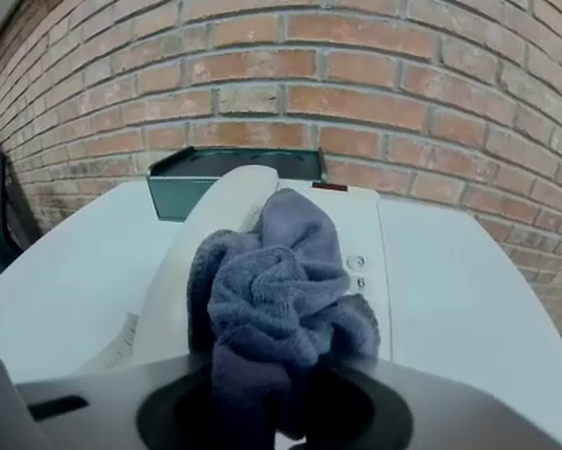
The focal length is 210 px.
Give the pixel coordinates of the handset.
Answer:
(167, 288)

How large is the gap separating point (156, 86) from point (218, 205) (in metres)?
0.382

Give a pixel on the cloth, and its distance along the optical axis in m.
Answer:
(276,288), 0.088 m

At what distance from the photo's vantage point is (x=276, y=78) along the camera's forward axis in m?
0.304

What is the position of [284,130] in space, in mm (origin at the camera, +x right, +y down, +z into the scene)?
(6, -167, 348)

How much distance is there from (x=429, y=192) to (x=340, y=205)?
0.917 ft

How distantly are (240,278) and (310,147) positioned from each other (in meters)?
0.317

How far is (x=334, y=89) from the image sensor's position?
298 millimetres

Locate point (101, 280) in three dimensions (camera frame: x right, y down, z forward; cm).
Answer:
(-21.6, 6.3, 19.5)

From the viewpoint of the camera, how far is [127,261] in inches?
8.85

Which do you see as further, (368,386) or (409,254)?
(409,254)

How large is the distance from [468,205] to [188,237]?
0.494 metres

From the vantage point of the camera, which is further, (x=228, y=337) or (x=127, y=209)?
(x=127, y=209)

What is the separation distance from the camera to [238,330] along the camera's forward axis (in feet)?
0.247

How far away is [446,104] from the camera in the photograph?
264 mm

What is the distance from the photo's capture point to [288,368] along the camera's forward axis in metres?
0.072

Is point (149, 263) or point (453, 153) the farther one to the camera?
point (453, 153)

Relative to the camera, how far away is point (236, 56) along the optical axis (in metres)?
0.294

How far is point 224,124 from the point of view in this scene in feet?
1.184
